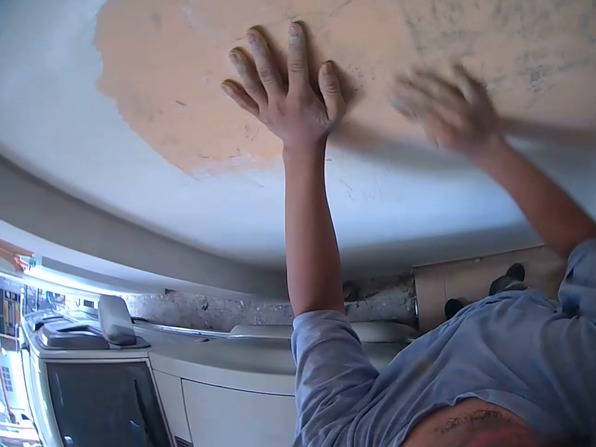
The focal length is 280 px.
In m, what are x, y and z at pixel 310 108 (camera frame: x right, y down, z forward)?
(0.009, -0.123, 0.285)

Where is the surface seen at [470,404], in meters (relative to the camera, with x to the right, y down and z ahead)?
(0.127, 0.148, 0.158)

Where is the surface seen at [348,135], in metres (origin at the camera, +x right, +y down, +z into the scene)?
(0.068, -0.125, 0.379)

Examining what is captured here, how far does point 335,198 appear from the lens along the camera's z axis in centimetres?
55.6

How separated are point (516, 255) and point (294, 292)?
1459mm

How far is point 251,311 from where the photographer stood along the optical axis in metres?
2.197

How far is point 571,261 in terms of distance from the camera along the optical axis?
21.7 centimetres

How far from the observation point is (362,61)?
0.254 meters

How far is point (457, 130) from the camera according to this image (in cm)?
27.8

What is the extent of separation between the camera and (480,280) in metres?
1.270

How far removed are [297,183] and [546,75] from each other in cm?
35.1

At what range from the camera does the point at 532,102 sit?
0.251 m

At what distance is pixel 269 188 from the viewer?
518 millimetres

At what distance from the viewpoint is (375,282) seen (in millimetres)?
1747
